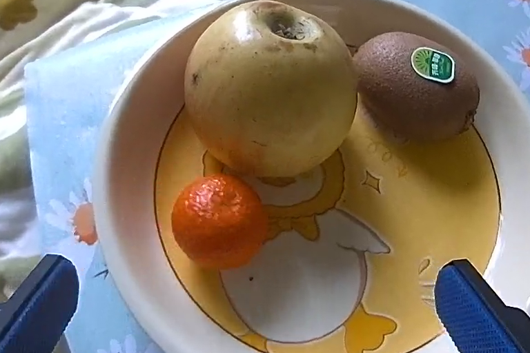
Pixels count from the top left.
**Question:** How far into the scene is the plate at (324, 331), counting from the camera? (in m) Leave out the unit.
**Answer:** 0.154

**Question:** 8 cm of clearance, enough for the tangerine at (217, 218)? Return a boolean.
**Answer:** True

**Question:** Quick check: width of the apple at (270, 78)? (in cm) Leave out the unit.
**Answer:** 6.6

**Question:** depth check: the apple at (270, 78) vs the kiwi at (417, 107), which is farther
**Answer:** kiwi

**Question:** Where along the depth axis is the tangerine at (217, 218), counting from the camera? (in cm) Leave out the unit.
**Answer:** 14.6

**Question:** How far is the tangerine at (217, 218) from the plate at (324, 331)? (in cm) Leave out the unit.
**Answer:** 6.3

